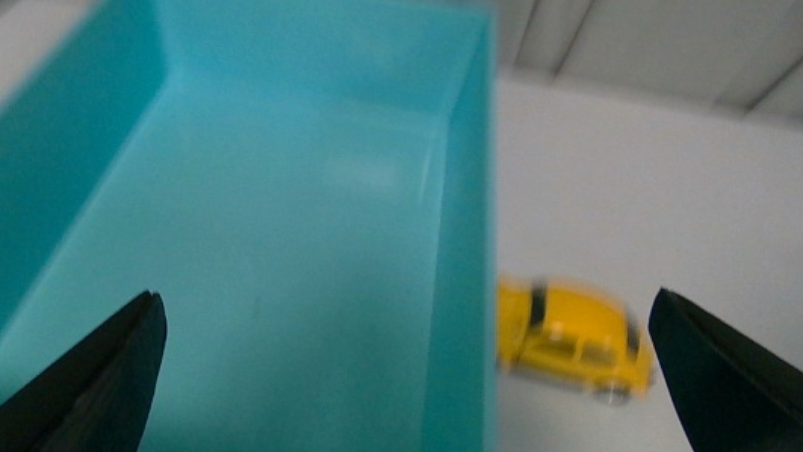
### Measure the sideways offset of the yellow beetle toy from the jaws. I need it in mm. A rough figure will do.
right: 106 mm

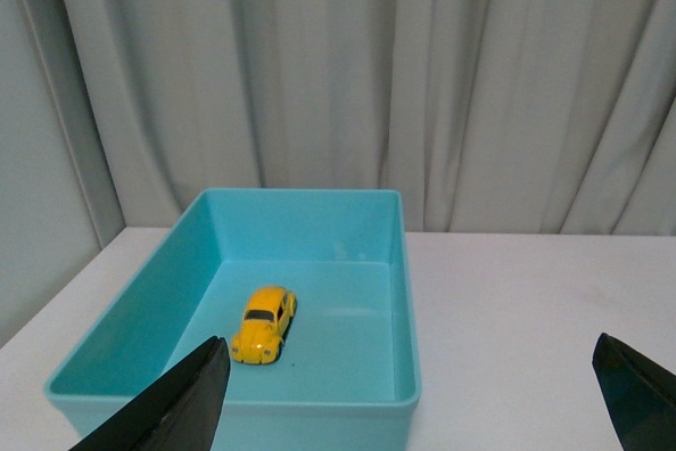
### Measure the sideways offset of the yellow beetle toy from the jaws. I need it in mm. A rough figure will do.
left: 100 mm

